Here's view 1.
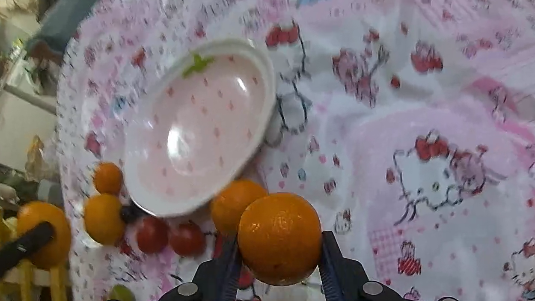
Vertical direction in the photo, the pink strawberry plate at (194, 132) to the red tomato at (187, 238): down.
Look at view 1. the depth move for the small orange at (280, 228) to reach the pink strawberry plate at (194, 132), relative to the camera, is farther
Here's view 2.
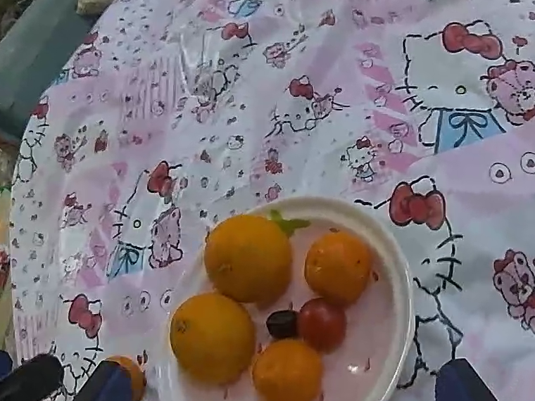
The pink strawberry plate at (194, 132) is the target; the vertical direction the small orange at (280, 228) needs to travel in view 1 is up.
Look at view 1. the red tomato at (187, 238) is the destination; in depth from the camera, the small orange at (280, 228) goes farther
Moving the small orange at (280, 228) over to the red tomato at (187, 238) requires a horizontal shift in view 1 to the left.
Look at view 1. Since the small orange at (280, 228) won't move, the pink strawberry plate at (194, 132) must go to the right in the image to meet it.
